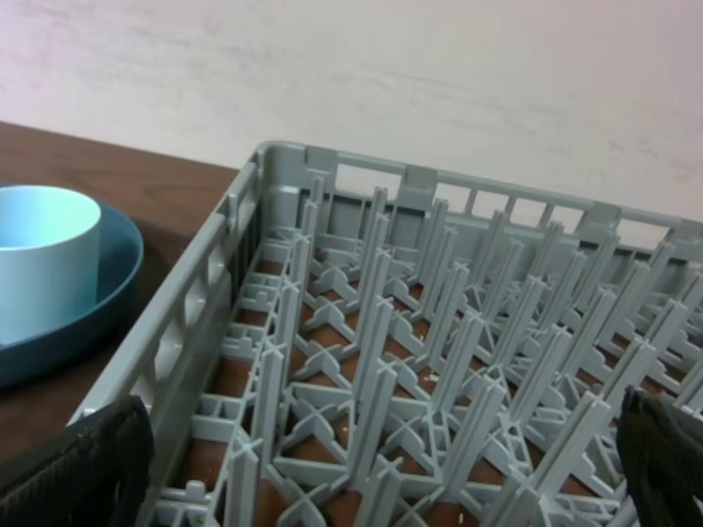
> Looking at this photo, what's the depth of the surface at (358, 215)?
471 millimetres
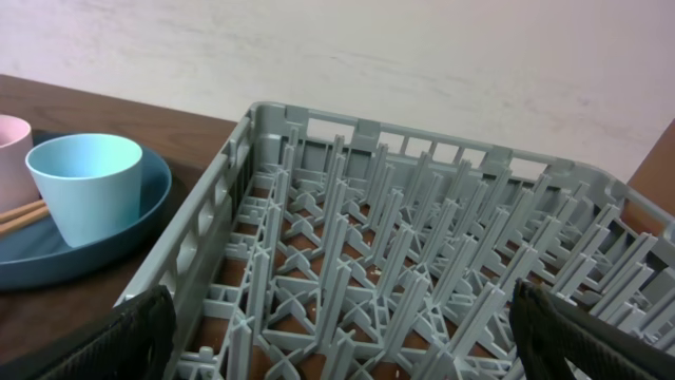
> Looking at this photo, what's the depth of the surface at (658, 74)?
535 millimetres
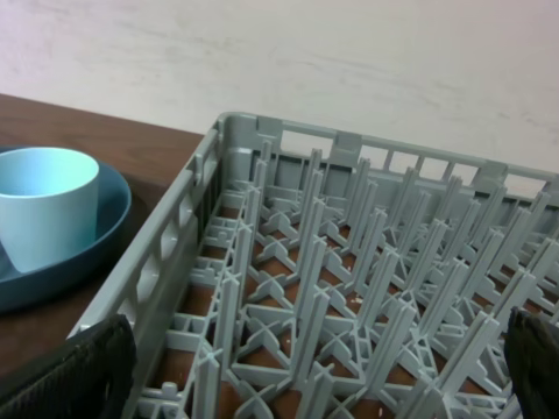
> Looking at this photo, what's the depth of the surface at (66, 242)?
293 millimetres
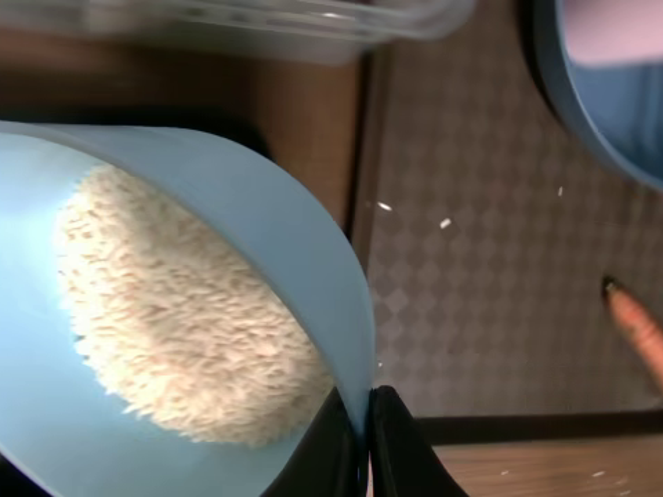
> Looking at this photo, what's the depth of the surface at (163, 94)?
219 millimetres
